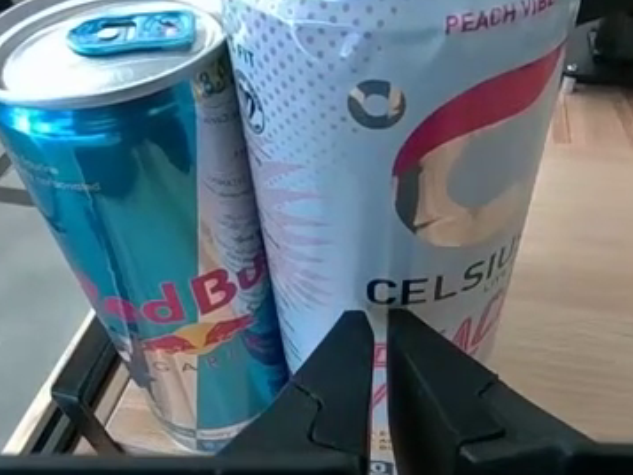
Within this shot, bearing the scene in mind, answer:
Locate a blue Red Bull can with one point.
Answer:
(149, 218)

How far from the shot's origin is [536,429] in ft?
0.202

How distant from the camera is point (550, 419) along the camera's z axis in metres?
0.064

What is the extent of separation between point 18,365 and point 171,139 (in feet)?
5.123

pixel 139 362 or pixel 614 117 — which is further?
pixel 614 117

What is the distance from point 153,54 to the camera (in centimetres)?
10.7

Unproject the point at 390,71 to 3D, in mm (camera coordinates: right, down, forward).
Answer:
(10, -22, 76)

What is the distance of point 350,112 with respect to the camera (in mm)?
82

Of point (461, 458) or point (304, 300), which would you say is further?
point (304, 300)

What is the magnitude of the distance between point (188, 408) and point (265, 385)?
22 millimetres

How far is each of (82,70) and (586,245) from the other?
0.205m

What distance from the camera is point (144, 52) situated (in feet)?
0.352

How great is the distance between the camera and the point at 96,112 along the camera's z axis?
0.098 m

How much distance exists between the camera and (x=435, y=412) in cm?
6.9

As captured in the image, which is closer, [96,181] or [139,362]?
[96,181]

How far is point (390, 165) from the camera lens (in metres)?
0.086

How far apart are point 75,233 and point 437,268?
0.072 m

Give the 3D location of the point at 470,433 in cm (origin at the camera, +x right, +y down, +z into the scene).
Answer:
(1.7, 2.1, 6.2)
